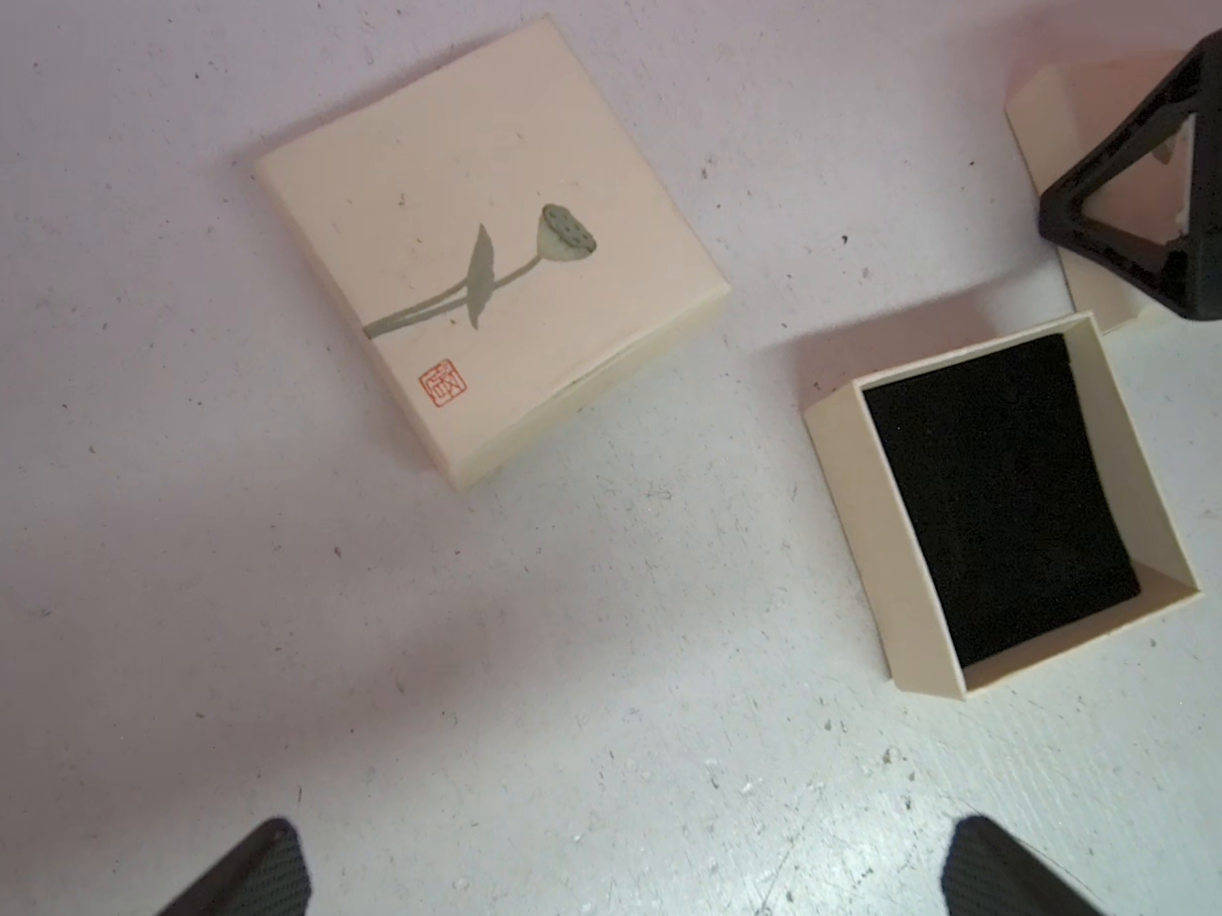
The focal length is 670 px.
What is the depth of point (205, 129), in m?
0.196
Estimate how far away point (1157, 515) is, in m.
0.195
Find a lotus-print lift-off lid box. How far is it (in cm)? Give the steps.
Location: (510, 259)
Opposite edges: (355, 328), (636, 149)
Size in the image = sqrt((636 - 355)^2 + (328 - 149)^2) = 333 px
Real size ≈ 8.5 cm
Distance from the camera = focal length * real size / size in the image = 670 * 8.5 / 333 = 17.1 cm
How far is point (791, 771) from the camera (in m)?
0.194
